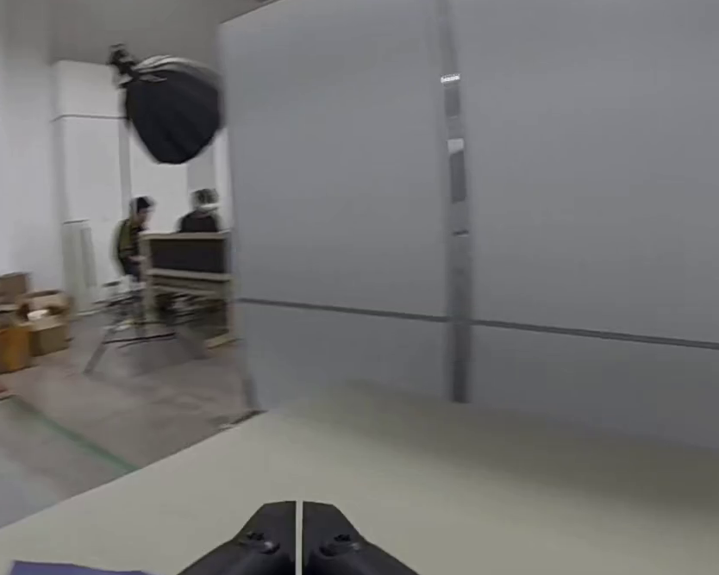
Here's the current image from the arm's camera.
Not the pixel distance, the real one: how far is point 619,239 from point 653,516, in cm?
~81.6 cm
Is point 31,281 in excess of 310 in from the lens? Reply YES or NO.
NO
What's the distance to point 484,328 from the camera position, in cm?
~151.2 cm
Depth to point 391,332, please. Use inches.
~65.6 in
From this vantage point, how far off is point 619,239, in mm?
~1256 mm
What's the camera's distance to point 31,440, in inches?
~72.8 in
